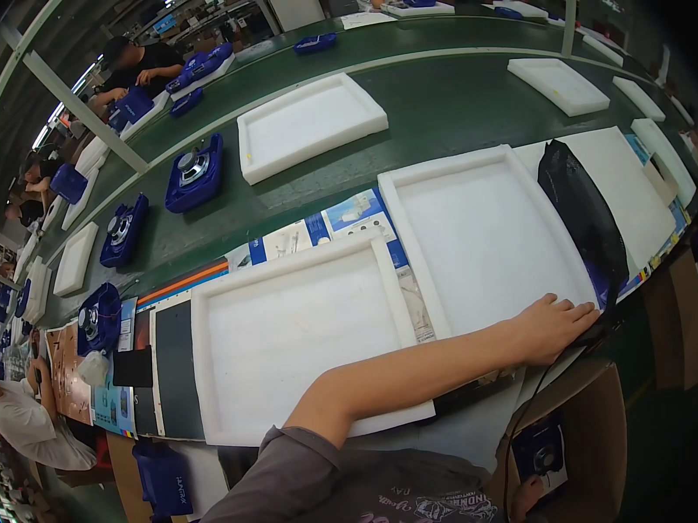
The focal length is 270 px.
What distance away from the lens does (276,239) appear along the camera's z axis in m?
0.49

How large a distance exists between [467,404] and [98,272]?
1228 millimetres

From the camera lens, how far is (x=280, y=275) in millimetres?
424

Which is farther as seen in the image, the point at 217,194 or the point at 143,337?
the point at 217,194

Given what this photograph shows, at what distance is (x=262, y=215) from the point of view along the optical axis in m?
0.52

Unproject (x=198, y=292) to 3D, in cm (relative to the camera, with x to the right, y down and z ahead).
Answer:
(-26.4, 5.4, 41.5)

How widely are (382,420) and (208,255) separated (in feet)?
1.50

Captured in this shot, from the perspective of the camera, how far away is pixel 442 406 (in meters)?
0.53

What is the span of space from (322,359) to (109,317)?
0.61 metres

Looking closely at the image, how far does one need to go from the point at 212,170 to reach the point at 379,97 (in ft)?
1.61

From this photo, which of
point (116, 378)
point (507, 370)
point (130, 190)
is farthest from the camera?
point (130, 190)

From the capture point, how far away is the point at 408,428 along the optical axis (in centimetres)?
51.8

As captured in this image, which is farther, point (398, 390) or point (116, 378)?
point (116, 378)

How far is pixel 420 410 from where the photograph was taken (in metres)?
0.29

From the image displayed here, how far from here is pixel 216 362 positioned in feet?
1.27

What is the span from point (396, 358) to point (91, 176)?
194.0cm

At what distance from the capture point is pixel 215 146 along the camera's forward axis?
61.1cm

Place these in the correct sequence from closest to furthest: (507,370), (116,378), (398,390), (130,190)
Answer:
1. (398,390)
2. (507,370)
3. (116,378)
4. (130,190)

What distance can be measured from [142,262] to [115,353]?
10.56 inches

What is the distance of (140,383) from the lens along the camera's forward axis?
418 millimetres

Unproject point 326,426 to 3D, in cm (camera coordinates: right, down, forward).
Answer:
(-2.1, 18.3, 25.7)

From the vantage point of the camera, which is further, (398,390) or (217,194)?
(217,194)

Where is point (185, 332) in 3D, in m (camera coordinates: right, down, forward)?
(-0.337, 0.148, 0.464)
